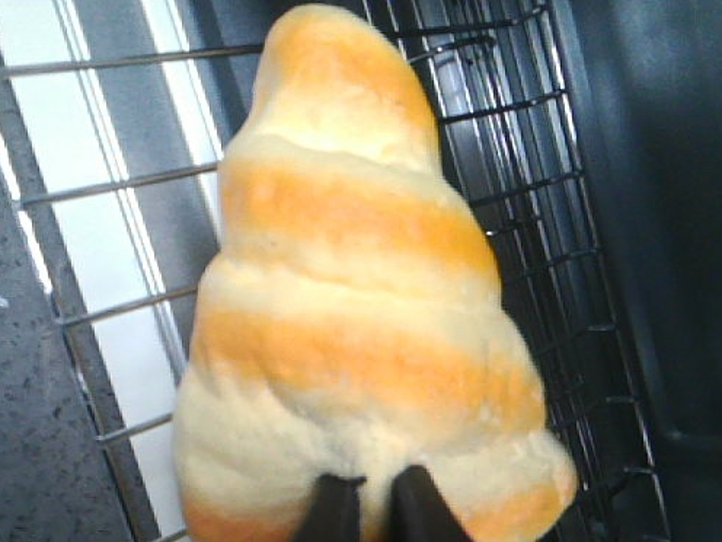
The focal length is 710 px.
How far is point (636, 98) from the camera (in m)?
0.30
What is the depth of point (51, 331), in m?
0.20
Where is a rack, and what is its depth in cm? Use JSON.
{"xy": [550, 219], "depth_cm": 28.8}
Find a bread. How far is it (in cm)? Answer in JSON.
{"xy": [348, 292], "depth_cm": 11.8}
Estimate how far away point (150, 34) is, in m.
0.18
